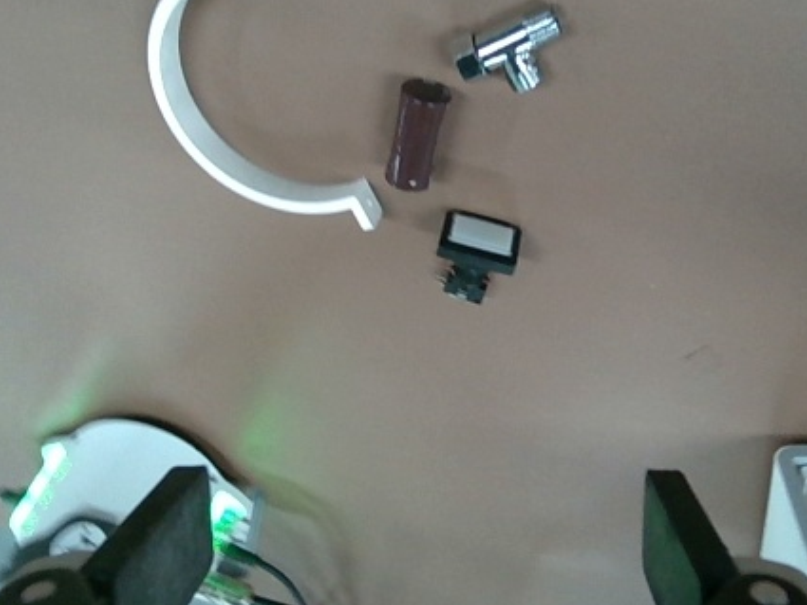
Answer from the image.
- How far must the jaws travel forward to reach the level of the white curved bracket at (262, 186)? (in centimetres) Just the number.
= 30.7
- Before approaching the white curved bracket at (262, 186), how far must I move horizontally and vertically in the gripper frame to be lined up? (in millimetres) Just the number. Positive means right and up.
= -123, 64
